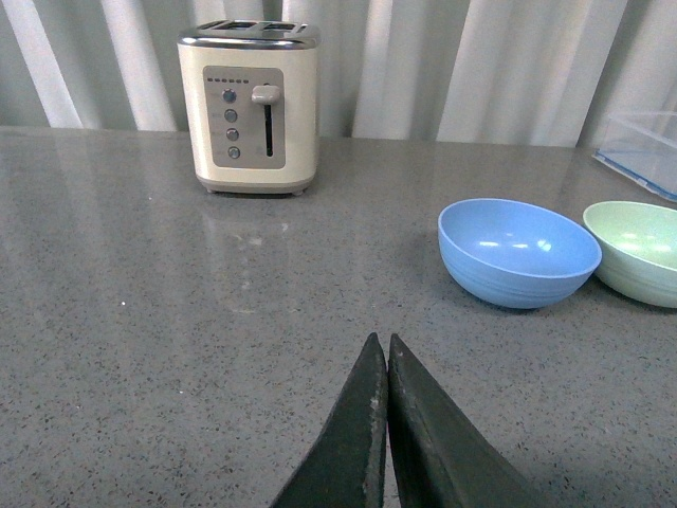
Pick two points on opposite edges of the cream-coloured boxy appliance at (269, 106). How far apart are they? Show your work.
True span ≈ 14.5 cm
Edge pixels: (187, 106), (317, 107)
Span in pixels = sqrt((317 - 187)^2 + (107 - 106)^2) = 130 px
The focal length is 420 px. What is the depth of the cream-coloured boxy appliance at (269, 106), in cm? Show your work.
Distance from the camera = focal length * true span / span in pixels = 420 * 14.5 / 130 = 46.8 cm
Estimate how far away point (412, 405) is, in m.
0.074
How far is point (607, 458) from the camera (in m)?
0.246
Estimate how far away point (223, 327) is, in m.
0.327
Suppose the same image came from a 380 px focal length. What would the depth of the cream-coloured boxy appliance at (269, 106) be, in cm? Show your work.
Distance from the camera = focal length * true span / span in pixels = 380 * 14.5 / 130 = 42.4 cm
